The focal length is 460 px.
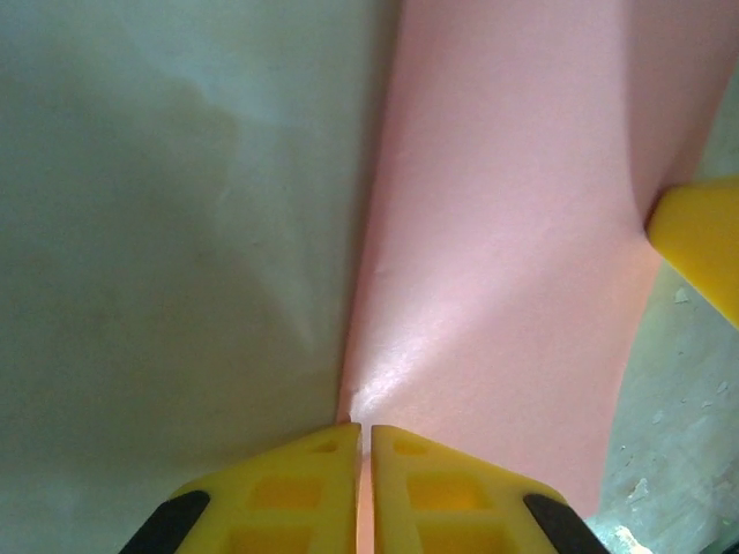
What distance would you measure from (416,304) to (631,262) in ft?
0.228

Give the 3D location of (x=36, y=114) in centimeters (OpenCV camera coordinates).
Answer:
(-3.6, -1.8, 5.0)

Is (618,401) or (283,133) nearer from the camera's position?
(283,133)

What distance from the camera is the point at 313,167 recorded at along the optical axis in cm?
6.8

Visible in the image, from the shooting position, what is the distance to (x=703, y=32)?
3.88 inches

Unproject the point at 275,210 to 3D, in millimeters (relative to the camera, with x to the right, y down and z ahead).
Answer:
(-13, -10, 67)

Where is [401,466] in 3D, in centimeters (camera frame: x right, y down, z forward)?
(0.6, 2.9, 7.1)

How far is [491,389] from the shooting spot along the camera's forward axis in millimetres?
112

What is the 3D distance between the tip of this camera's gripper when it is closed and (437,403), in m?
0.020

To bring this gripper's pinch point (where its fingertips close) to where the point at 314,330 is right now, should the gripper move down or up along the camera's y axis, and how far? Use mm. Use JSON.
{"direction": "up", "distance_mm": 26}

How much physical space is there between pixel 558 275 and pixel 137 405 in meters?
0.091

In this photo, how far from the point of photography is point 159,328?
65 mm

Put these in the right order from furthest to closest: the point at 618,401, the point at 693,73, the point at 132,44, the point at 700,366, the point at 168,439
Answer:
the point at 700,366 > the point at 618,401 > the point at 693,73 > the point at 168,439 > the point at 132,44

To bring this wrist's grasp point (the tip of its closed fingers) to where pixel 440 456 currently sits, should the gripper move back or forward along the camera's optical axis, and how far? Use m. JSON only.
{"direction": "back", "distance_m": 0.019}

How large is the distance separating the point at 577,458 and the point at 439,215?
0.113 m

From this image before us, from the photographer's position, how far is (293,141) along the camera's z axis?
6.5cm

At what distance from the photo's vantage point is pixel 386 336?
87 mm

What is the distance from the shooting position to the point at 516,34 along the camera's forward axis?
0.076 m

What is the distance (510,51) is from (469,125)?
0.014m

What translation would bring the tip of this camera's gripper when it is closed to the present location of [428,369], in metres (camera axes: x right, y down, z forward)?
(0.014, -0.015, 0.004)

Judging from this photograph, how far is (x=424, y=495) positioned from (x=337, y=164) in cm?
5.4

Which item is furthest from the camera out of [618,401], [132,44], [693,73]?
[618,401]

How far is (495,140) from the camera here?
3.23 inches

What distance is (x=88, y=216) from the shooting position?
56 mm

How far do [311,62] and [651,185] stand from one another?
0.305ft

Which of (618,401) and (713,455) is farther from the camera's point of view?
(713,455)

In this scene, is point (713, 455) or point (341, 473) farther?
point (713, 455)
